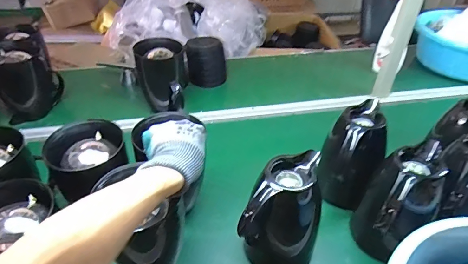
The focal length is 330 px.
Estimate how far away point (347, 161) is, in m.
0.614
